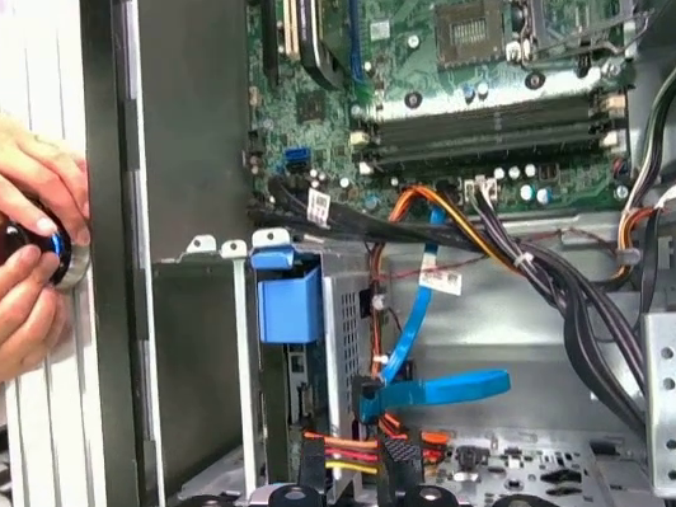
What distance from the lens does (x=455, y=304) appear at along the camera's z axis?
0.347 m

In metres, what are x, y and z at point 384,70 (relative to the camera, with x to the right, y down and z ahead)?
(0.031, -0.124, 0.346)

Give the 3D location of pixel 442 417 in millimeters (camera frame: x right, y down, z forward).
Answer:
(73, 114, 350)

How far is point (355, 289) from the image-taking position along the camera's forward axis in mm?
261

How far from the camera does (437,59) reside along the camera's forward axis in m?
0.334

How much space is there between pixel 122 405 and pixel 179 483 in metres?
0.055

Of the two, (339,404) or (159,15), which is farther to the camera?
(159,15)

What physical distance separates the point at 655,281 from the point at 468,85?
6.46 inches

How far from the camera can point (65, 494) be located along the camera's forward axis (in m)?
0.448

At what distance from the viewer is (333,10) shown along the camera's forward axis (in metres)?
0.304

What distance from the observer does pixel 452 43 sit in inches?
13.04

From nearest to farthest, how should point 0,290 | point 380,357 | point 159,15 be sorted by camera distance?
1. point 159,15
2. point 380,357
3. point 0,290

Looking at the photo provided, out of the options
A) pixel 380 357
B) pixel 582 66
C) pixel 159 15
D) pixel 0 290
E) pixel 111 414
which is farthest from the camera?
pixel 0 290

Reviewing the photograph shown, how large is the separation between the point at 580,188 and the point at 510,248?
3.14 inches

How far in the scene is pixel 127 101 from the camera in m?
0.224

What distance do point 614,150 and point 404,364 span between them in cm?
17.9

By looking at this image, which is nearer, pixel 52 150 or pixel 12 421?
pixel 52 150

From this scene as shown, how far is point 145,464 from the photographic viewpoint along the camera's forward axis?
0.720ft

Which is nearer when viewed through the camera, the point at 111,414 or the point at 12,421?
the point at 111,414

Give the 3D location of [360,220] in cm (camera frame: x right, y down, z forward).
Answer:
(1.2, -1.8, 27.7)

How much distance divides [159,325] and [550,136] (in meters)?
0.244

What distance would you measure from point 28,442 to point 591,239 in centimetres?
51.1

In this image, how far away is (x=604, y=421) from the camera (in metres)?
0.317
